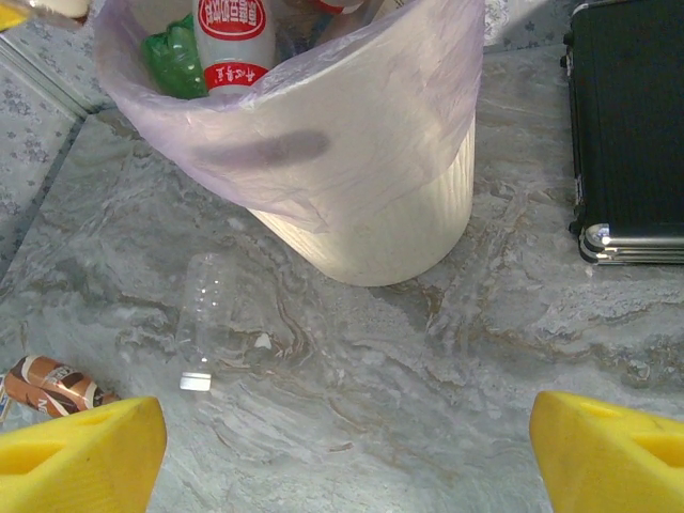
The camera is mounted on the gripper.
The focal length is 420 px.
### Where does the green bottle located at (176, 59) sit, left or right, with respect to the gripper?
left

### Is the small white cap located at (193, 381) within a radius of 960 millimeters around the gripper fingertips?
Yes.

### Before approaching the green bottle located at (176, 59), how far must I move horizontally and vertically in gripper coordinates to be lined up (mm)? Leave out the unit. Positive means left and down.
(+124, -74)

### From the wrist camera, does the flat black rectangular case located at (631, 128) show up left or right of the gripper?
right

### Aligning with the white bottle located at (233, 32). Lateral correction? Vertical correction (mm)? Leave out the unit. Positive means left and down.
(+71, -89)

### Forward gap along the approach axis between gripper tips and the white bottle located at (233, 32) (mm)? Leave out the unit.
235

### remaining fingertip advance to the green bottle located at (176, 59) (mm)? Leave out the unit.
272

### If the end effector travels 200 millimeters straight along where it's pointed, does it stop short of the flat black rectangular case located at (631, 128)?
Yes.

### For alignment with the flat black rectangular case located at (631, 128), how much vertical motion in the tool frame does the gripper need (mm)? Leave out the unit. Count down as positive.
-16

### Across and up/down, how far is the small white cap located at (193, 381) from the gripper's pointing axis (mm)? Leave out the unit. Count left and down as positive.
(+165, +248)

